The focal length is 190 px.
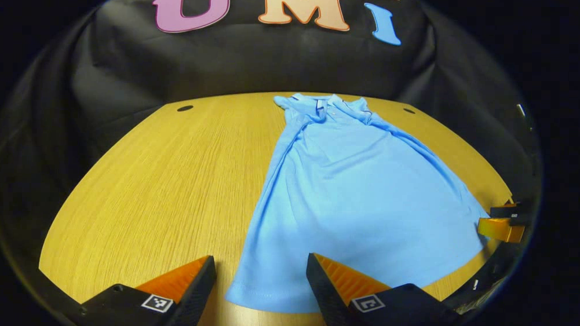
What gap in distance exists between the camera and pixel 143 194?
7.54 inches

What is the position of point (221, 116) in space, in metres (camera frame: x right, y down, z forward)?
(-0.166, -0.137, 0.428)

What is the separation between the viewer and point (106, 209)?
156 mm

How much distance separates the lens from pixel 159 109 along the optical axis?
0.538 meters

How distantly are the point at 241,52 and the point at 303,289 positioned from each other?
710 millimetres

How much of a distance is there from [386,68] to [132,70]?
1034 millimetres

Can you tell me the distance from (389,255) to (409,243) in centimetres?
3.6

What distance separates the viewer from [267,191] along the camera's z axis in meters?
0.212

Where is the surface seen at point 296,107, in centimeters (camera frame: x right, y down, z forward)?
(2.0, -16.8, 47.3)

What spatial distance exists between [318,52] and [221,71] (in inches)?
14.27

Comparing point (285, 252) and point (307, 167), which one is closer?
point (285, 252)

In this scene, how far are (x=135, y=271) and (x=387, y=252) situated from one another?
25.7 cm

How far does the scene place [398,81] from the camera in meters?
0.688

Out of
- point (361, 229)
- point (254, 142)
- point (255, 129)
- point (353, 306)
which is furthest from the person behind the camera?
point (255, 129)

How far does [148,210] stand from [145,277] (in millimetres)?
100

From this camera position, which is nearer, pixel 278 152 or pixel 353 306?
pixel 353 306

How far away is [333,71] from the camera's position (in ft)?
2.075

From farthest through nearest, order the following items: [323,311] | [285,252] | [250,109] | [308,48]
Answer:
[308,48], [250,109], [285,252], [323,311]

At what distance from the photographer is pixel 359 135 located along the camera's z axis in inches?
14.12

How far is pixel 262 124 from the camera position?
0.384m

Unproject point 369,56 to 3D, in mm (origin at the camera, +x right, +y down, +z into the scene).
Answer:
(345, -504, 593)

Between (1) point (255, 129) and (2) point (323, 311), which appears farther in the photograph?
(1) point (255, 129)

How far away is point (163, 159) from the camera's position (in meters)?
0.264
